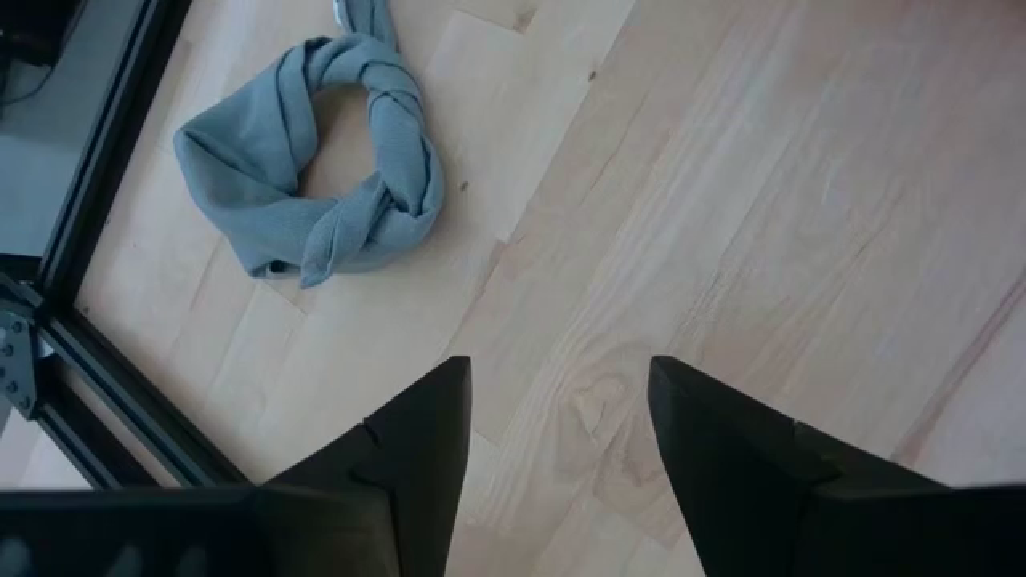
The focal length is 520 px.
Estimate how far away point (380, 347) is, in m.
0.292
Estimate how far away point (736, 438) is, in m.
0.071
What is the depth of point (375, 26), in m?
0.286
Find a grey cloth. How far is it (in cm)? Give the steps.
Pixel: (247, 143)
Opposite edges: (193, 196), (422, 109)
Span in the image = √((422 − 193)² + (196 − 109)²) = 245 px
True span ≈ 12.9 cm
Distance = focal length × true span ÷ span in the image = 520 × 12.9 ÷ 245 = 27.4 cm
